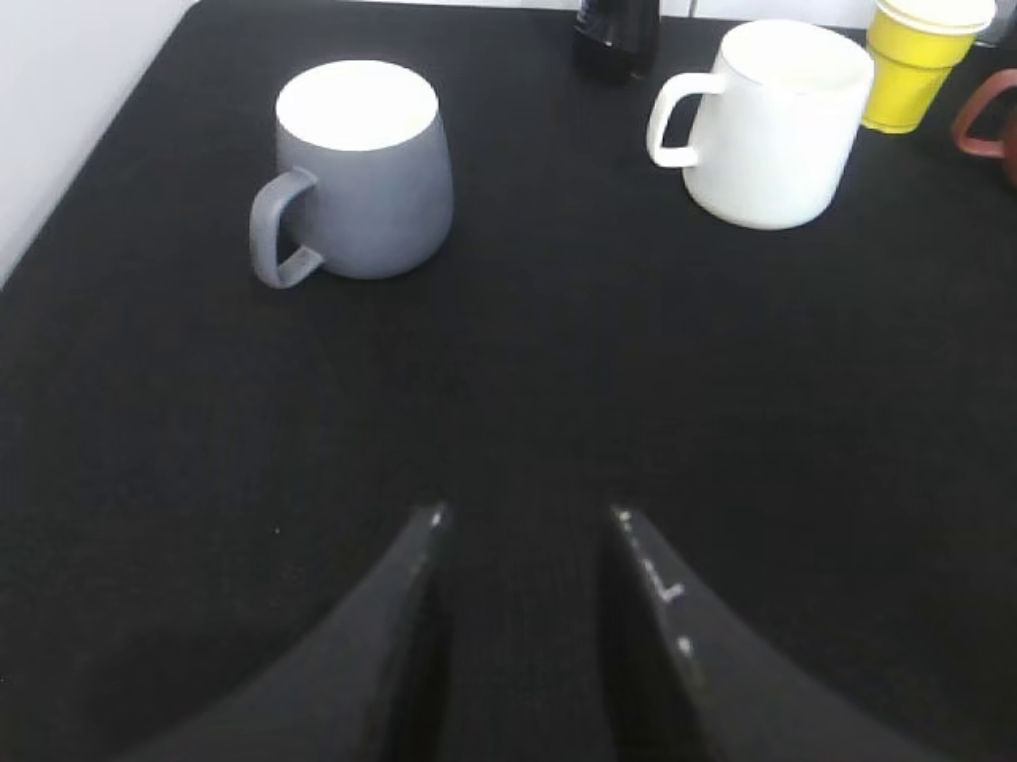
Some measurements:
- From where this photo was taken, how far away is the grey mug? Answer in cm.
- In camera coordinates, the grey mug has a depth of 36.3 centimetres.
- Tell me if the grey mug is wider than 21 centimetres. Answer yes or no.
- No.
